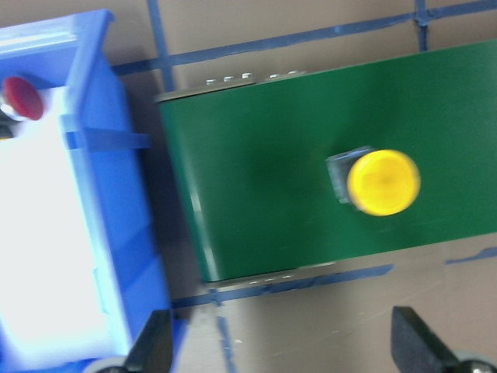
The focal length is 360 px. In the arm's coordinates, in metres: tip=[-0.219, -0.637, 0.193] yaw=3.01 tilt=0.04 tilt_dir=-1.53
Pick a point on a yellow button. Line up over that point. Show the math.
Yellow button: at (384, 183)
Spot straight below the gripper: (268, 248)
Gap right in the image ≈ 0.077 m
Gap up in the image ≈ 0.053 m
Image right, in the arm's axes = (cos(yaw), sin(yaw)) = (cos(3.01), sin(3.01)) = (-0.991, 0.131)
Image up, in the arm's axes = (-sin(yaw), cos(yaw)) = (-0.131, -0.991)
Move = gap right × image right + gap up × image up = 0.077 × (-0.991, 0.131) + 0.053 × (-0.131, -0.991) = (-0.083, -0.042) m
Goal = tip + move = (-0.219, -0.637) + (-0.083, -0.042) = (-0.302, -0.679) m
Length of the move = √((-0.083)² + (-0.042)²) = 0.093 m
Already lined up (within 0.02 m)? 0.093 ≥ 0.02, so no
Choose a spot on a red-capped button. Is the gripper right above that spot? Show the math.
Red-capped button: at (21, 95)
Spot straight below the gripper: (268, 248)
Gap right in the image ≈ -0.199 m
Gap up in the image ≈ 0.127 m
Image right, in the arm's axes = (cos(yaw), sin(yaw)) = (cos(3.01), sin(3.01)) = (-0.991, 0.131)
Image up, in the arm's axes = (-sin(yaw), cos(yaw)) = (-0.131, -0.991)
Move = gap right × image right + gap up × image up = -0.199 × (-0.991, 0.131) + 0.127 × (-0.131, -0.991) = (0.181, -0.152) m
Goal = tip + move = (-0.219, -0.637) + (0.181, -0.152) = (-0.038, -0.789) m
Length of the move = √(0.181² + (-0.152)²) = 0.236 m
Lined up (within 0.02 m)? 0.236 ≥ 0.02, so no
